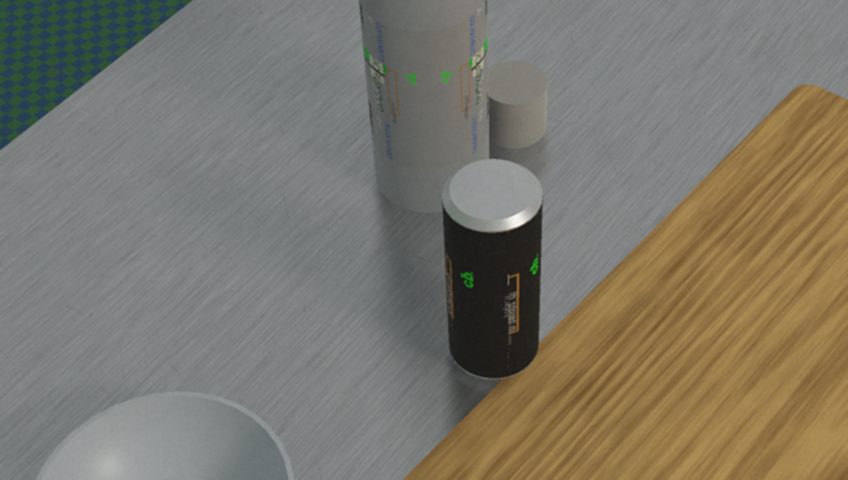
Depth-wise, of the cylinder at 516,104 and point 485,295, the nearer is point 485,295.
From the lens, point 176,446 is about 31.4 inches away.
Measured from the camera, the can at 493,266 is 29.9 inches away.
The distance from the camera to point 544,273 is 35.1 inches.
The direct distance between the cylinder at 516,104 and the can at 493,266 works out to 8.2 inches.
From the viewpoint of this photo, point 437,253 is 35.7 inches away.
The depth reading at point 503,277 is 30.2 inches.
